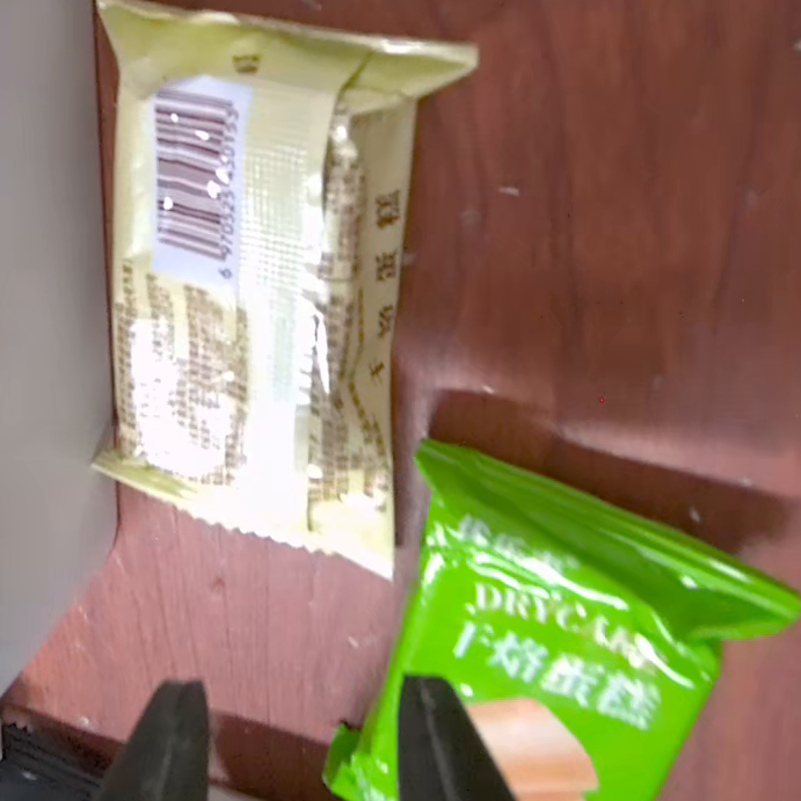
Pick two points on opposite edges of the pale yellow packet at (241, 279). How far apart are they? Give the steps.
Real span ~ 7.4 cm
Edges: (203, 518), (283, 23)
Span in the image = sqrt((283 - 203)**2 + (518 - 23)**2) = 501 px
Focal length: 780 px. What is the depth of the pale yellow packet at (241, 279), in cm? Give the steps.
Distance from the camera = focal length * real span / span in the image = 780 * 7.4 / 501 = 11.5 cm
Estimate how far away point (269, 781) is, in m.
0.16
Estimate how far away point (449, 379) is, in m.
0.12
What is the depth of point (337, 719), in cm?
15.2
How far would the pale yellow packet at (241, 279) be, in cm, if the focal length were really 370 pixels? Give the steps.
Distance from the camera = focal length * real span / span in the image = 370 * 7.4 / 501 = 5.5 cm
